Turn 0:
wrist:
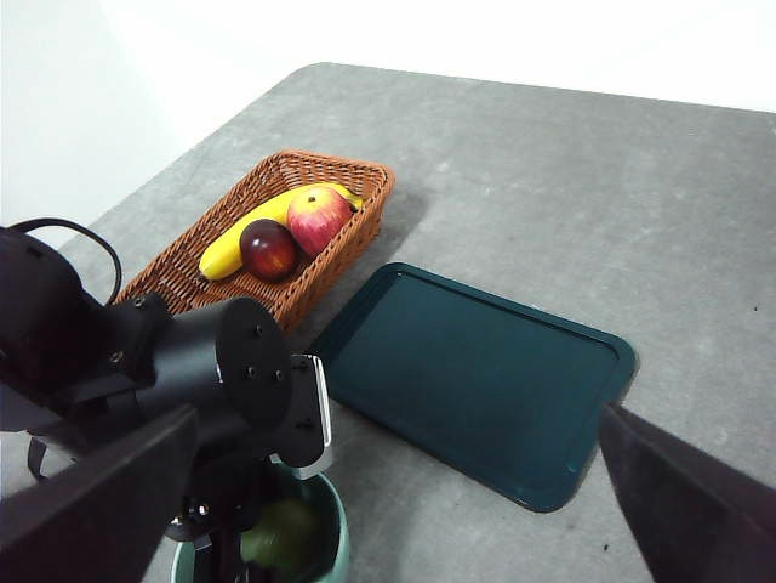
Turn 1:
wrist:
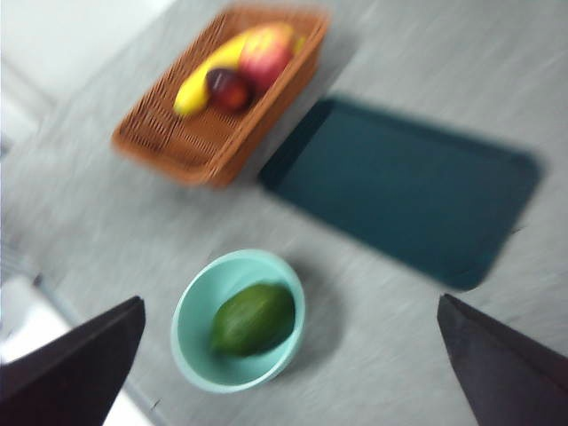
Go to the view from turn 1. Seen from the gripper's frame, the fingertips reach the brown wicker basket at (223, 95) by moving 8.8 centimetres left, 2.5 centimetres up and 43.4 centimetres forward.
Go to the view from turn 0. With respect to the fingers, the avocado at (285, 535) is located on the left.
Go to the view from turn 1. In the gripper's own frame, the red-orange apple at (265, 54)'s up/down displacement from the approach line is 7.4 centimetres up.
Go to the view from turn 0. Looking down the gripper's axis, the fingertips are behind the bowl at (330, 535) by 18.3 centimetres.
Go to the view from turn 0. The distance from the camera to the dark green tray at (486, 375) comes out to 47.4 centimetres.
